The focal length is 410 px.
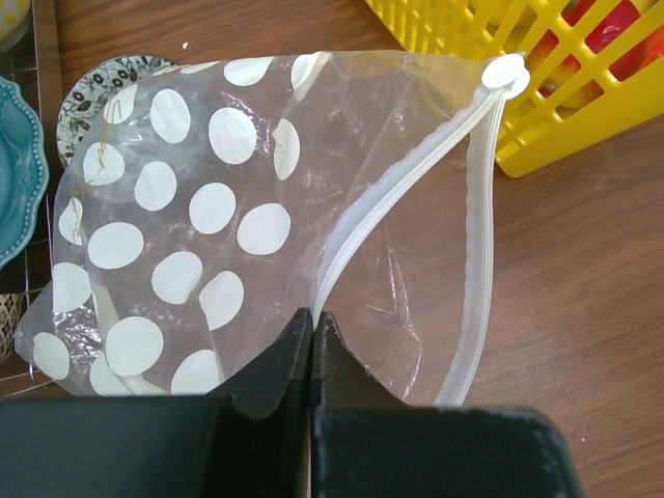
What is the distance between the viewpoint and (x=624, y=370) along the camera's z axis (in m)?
0.314

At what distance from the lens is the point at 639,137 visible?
0.335m

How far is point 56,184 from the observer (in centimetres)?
29.9

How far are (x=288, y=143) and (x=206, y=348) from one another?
11.4cm

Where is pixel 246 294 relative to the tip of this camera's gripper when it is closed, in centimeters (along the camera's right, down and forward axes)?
(-4.1, -0.2, 6.5)

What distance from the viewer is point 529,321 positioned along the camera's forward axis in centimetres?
32.2

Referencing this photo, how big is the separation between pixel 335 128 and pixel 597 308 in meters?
0.262

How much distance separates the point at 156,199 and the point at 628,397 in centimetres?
36.7

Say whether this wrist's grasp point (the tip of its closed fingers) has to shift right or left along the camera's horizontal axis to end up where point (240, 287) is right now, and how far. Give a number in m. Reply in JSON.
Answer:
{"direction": "left", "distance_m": 0.044}

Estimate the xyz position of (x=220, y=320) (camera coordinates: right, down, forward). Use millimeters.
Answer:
(-62, 36, 212)

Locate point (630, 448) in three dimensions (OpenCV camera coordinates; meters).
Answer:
(0.224, 0.151, 0.307)

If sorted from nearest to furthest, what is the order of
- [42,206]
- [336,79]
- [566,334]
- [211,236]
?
[336,79] → [211,236] → [42,206] → [566,334]

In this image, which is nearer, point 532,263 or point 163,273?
point 163,273

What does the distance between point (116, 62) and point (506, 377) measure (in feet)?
1.268

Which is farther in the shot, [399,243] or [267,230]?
[399,243]

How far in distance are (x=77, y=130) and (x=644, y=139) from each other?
1.505ft

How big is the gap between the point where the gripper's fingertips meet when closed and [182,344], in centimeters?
9.8

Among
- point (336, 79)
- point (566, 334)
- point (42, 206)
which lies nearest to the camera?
point (336, 79)

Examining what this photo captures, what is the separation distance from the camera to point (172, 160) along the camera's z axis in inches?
8.57

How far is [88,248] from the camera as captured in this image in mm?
217

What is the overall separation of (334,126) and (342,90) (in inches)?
0.68

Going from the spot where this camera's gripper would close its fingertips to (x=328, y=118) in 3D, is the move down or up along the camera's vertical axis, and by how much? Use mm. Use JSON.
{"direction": "up", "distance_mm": 92}

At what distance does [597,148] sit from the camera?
33.6 cm

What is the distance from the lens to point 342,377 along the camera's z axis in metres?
0.089

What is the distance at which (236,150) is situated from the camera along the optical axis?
8.43 inches

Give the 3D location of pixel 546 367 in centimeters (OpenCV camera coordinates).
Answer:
(16.4, 9.1, 31.7)
